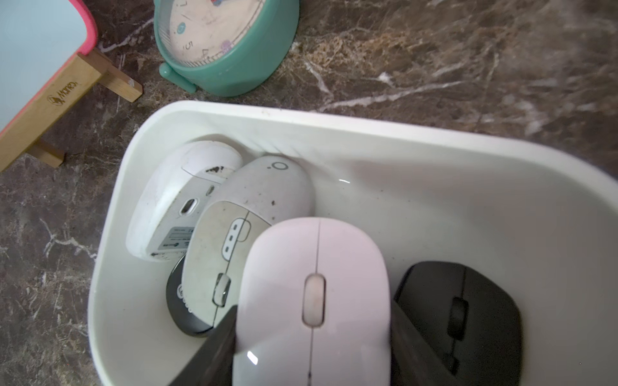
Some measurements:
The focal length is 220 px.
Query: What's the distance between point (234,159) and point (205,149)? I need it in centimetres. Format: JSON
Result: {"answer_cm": 2}
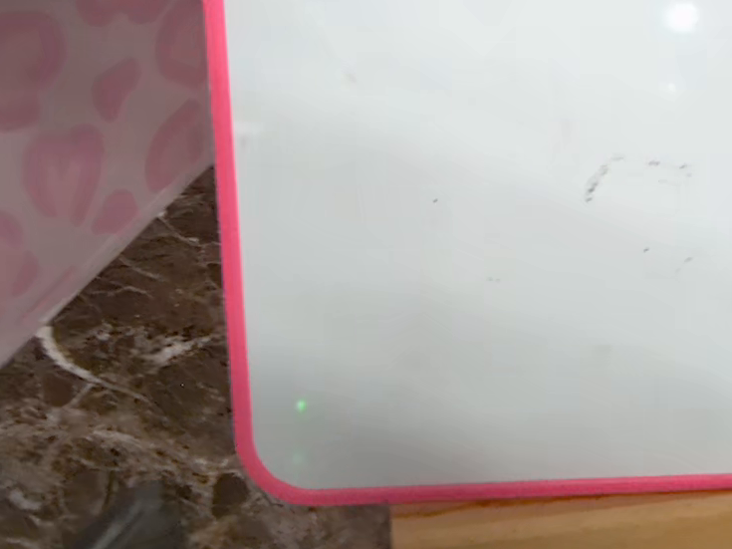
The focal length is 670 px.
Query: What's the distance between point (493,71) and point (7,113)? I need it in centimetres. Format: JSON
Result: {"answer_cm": 28}
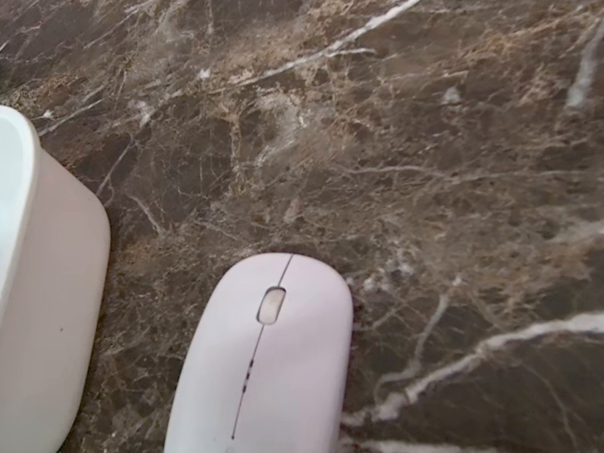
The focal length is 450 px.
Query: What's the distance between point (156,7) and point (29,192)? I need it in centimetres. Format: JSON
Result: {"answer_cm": 19}
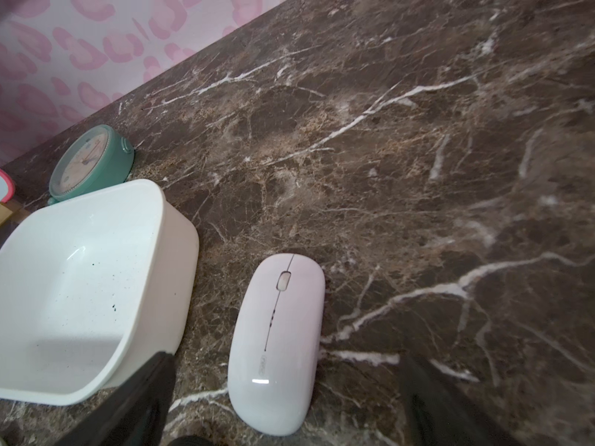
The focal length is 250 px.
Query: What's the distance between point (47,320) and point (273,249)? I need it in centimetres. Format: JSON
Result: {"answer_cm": 30}
